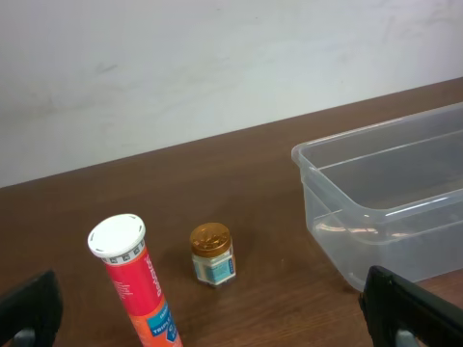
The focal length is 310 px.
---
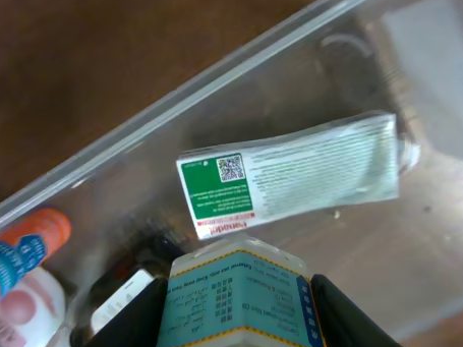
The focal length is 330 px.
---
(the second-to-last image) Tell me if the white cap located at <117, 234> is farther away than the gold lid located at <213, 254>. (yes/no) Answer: No.
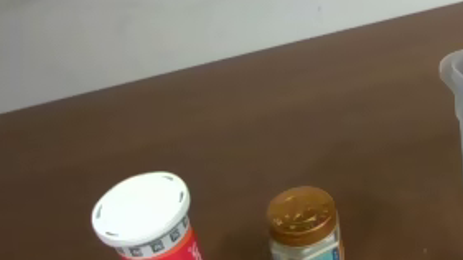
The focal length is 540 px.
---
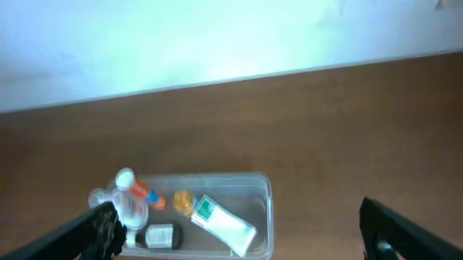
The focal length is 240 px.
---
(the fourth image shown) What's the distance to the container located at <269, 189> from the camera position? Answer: Approximately 42.7 centimeters.
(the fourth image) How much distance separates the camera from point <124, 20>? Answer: Approximately 53.1 centimeters.
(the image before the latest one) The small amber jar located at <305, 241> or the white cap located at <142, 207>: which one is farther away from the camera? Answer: The small amber jar.
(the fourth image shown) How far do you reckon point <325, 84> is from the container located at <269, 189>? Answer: Approximately 33.4 centimeters.
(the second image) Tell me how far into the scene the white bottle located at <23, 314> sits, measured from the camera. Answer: Approximately 19.4 centimeters.
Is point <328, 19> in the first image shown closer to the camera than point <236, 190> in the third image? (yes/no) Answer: No.
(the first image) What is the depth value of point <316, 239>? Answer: Approximately 33.6 centimeters.
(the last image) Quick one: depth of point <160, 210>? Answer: Approximately 51.5 centimeters.
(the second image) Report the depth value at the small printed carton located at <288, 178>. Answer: Approximately 18.0 centimeters.
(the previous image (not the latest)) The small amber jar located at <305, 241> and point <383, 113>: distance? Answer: Approximately 20.3 centimeters.
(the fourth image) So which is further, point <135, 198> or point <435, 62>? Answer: Point <435, 62>.
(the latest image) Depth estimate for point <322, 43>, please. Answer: Approximately 58.0 centimeters.
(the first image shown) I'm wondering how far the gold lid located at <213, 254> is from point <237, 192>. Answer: Approximately 16.7 centimeters.
